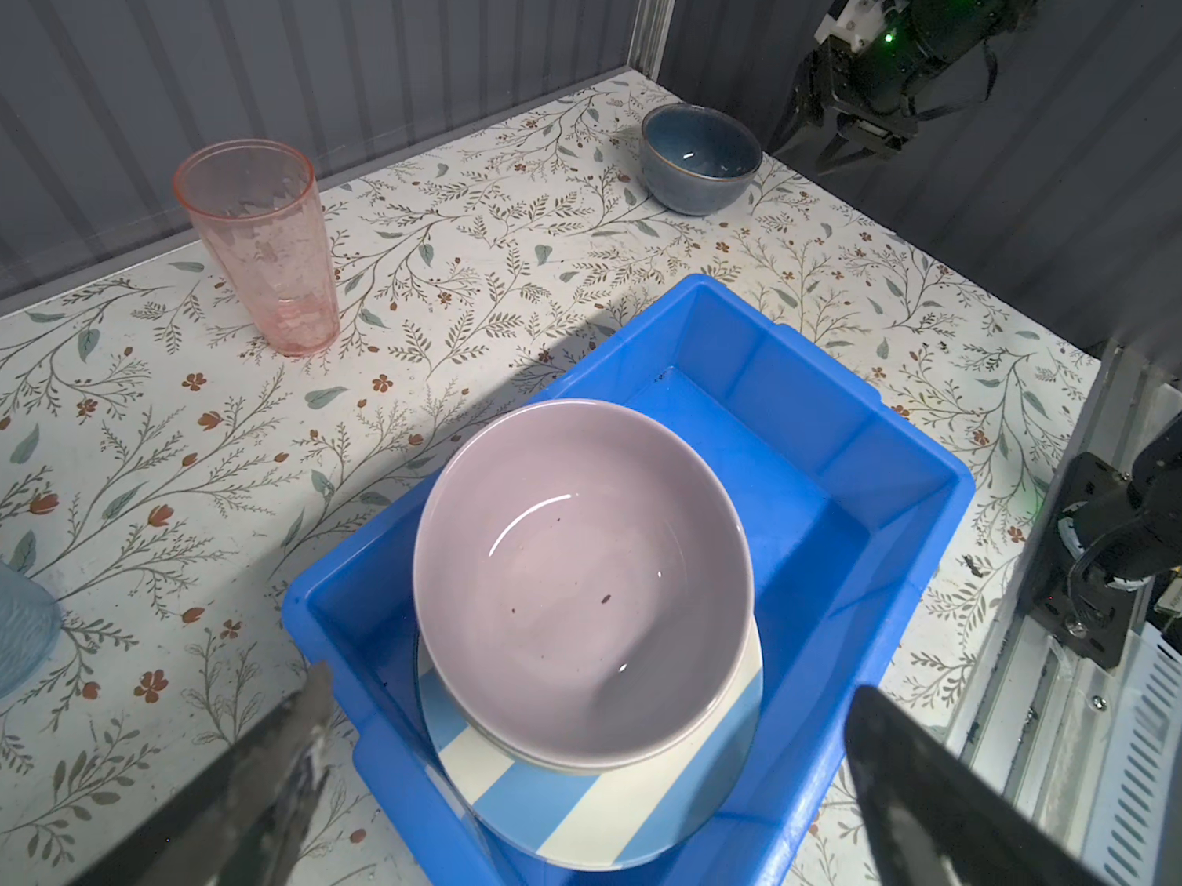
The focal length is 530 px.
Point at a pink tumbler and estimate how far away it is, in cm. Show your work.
Location: (246, 185)
Edges: (226, 270), (321, 213)
Span in pixels = √((321 - 226)² + (270 - 213)²) = 111 px
Actual span ≈ 7.3 cm
Depth = focal length × actual span / span in pixels = 530 × 7.3 / 111 = 34.9 cm
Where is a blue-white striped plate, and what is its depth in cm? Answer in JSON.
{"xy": [591, 822], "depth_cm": 26.6}
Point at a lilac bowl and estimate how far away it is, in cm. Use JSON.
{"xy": [581, 564], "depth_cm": 28.8}
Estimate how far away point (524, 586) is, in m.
0.28
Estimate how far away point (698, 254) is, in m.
0.59
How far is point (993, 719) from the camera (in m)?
0.37
